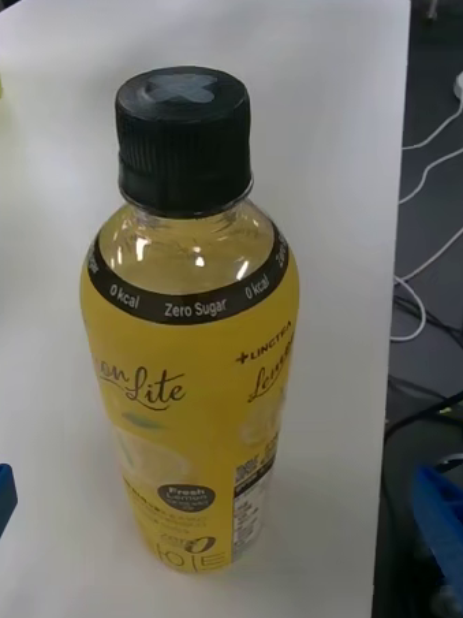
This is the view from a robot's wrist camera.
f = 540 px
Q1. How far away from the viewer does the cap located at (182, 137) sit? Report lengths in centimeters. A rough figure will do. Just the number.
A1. 11

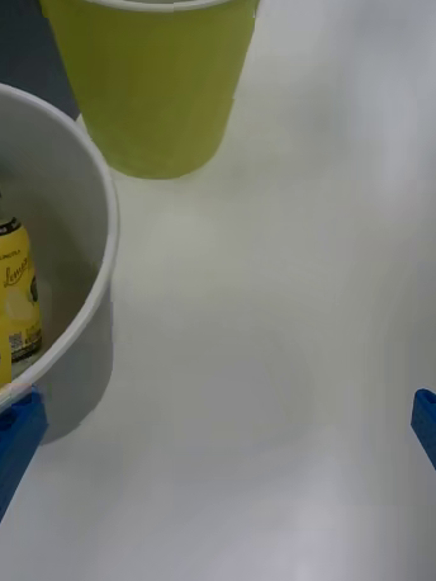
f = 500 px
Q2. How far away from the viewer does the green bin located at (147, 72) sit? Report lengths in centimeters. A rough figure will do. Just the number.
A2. 39

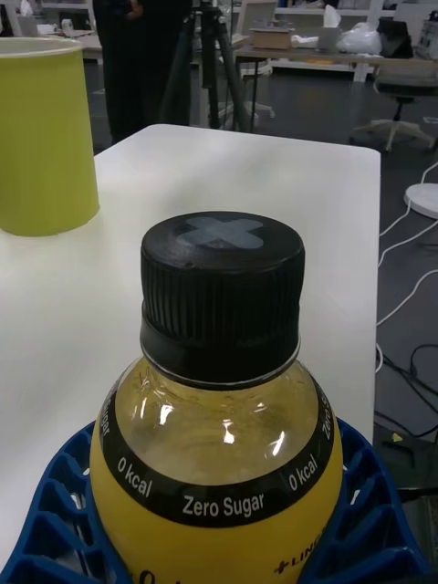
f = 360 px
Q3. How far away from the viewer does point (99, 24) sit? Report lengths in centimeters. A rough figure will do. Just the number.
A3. 167

